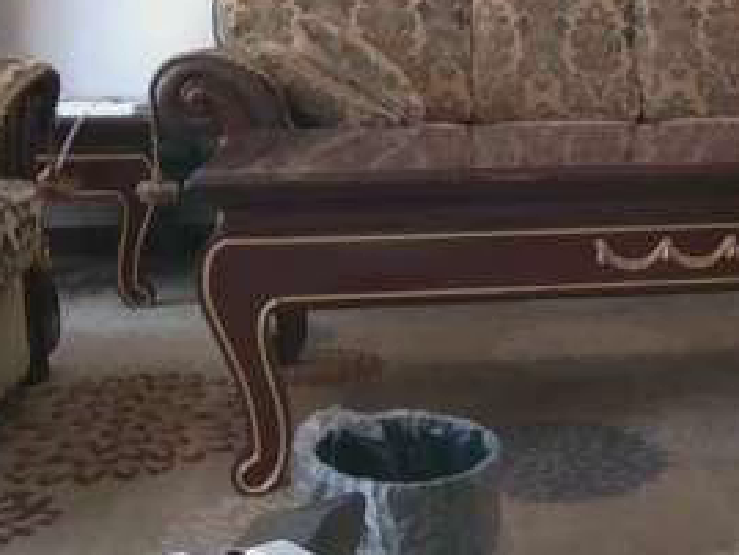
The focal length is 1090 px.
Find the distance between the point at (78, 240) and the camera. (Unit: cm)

approximately 376.6 centimeters

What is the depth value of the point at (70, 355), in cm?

approximately 261.2 centimeters

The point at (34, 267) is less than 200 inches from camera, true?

yes

